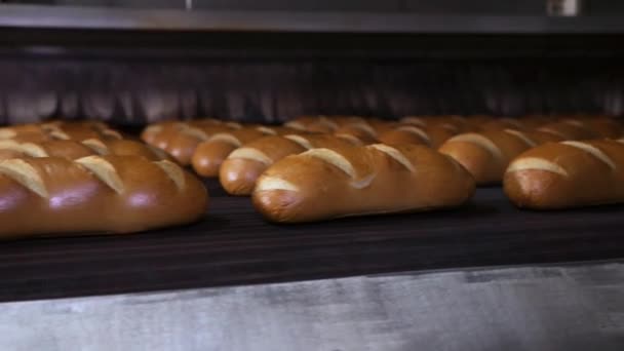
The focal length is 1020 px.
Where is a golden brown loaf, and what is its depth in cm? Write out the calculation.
Pixel: (359, 183)
Endpoints: (252, 193), (470, 177)
Size in the image = sqrt((470 - 252)^2 + (193 - 177)^2) = 219 px
Physical size: about 27.0 cm
Distance from the camera = focal length * physical size / size in the image = 1020 * 27.0 / 219 = 125.8 cm
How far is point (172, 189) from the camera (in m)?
1.208
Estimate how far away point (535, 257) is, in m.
1.153
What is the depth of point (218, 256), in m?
1.093
